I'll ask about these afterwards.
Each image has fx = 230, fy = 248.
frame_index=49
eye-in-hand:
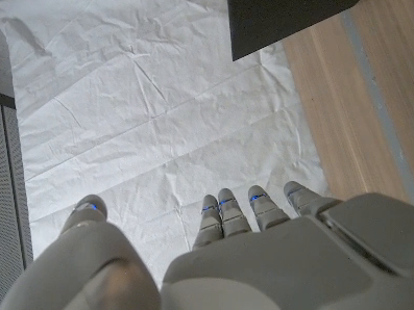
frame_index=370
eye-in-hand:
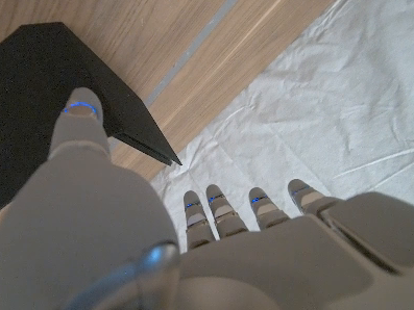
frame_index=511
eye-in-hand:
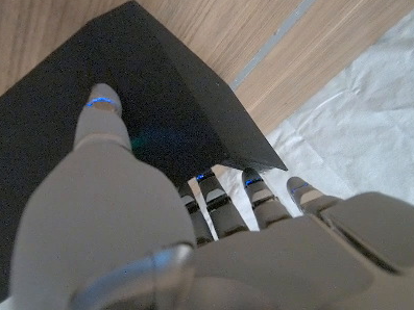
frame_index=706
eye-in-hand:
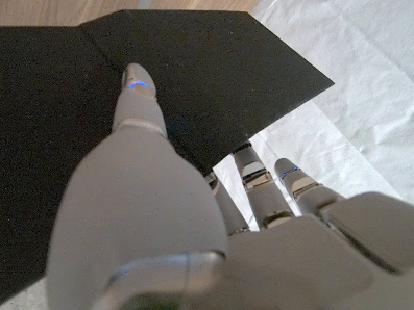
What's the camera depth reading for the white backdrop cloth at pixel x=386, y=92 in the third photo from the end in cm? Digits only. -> 50.1
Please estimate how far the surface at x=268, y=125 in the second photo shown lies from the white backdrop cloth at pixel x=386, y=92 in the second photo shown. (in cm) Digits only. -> 21.6
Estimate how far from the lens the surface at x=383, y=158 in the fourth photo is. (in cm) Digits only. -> 45.2
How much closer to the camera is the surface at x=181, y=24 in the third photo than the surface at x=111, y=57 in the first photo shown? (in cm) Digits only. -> 45.1
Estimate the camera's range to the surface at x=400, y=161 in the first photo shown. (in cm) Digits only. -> 25.7
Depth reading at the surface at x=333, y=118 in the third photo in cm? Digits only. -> 49.7
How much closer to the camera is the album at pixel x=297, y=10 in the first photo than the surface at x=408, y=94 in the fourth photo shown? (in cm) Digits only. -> 21.5
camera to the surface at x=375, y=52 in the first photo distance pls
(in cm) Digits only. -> 25.4
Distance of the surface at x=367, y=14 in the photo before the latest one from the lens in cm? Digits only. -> 37.5
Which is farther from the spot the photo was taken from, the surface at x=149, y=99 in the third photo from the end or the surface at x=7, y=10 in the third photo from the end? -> surface at x=149, y=99 in the third photo from the end
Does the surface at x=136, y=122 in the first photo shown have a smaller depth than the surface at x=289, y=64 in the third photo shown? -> No.
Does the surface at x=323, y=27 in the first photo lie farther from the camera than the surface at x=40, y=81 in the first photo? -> No.
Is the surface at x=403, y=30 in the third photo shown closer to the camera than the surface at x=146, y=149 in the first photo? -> Yes.
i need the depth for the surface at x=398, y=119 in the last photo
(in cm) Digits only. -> 43.6
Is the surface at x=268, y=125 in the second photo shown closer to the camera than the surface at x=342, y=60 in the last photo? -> No.
